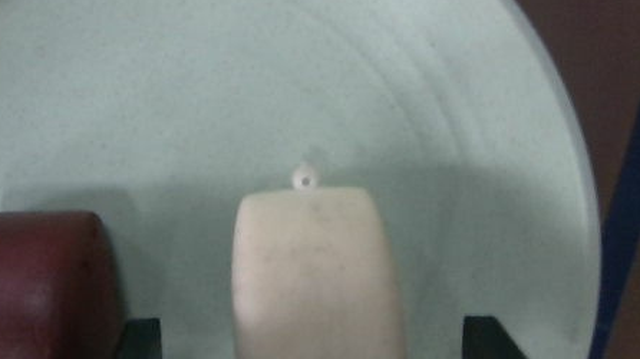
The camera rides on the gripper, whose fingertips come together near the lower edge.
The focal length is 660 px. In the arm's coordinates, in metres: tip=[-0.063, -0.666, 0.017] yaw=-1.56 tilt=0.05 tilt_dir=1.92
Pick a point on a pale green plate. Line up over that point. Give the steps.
Pale green plate: pixel (152, 22)
Where the gripper would land: (309, 346)
Gap right in the picture ≈ -0.038 m
Gap up in the picture ≈ 0.078 m
Picture right, in the arm's axes = (cos(yaw), sin(yaw)) = (cos(-1.56), sin(-1.56)) = (0.011, -1.000)
Picture up, in the arm's axes = (-sin(yaw), cos(yaw)) = (1.000, 0.011)
Move = gap right * picture right + gap up * picture up = -0.038 * (0.011, -1.000) + 0.078 * (1.000, 0.011) = (0.078, 0.039) m
Target = tip + move = (-0.063, -0.666) + (0.078, 0.039) = (0.015, -0.627) m
Distance to move = sqrt(0.078^2 + 0.039^2) = 0.087 m
Already lined up (within 0.02 m)? 0.087 >= 0.02, so no
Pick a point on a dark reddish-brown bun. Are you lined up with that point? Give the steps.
Dark reddish-brown bun: pixel (19, 315)
Where the gripper would land: (309, 346)
Gap right in the picture ≈ -0.061 m
Gap up in the picture ≈ 0.018 m
Picture right, in the arm's axes = (cos(yaw), sin(yaw)) = (cos(-1.56), sin(-1.56)) = (0.011, -1.000)
Picture up, in the arm's axes = (-sin(yaw), cos(yaw)) = (1.000, 0.011)
Move = gap right * picture right + gap up * picture up = -0.061 * (0.011, -1.000) + 0.018 * (1.000, 0.011) = (0.017, 0.061) m
Target = tip + move = (-0.063, -0.666) + (0.017, 0.061) = (-0.046, -0.605) m
Distance to move = sqrt(0.017^2 + 0.061^2) = 0.063 m
Lined up (within 0.02 m)? 0.063 >= 0.02, so no
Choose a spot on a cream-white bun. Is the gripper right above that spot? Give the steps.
Cream-white bun: pixel (319, 322)
Where the gripper would land: (309, 346)
Gap right in the picture ≈ 0.001 m
Gap up in the picture ≈ 0.018 m
Picture right, in the arm's axes = (cos(yaw), sin(yaw)) = (cos(-1.56), sin(-1.56)) = (0.011, -1.000)
Picture up, in the arm's axes = (-sin(yaw), cos(yaw)) = (1.000, 0.011)
Move = gap right * picture right + gap up * picture up = 0.001 * (0.011, -1.000) + 0.018 * (1.000, 0.011) = (0.018, -0.001) m
Target = tip + move = (-0.063, -0.666) + (0.018, -0.001) = (-0.045, -0.667) m
Distance to move = sqrt(0.018^2 + (-0.001)^2) = 0.018 m
Lined up (within 0.02 m)? 0.018 < 0.02, so yes
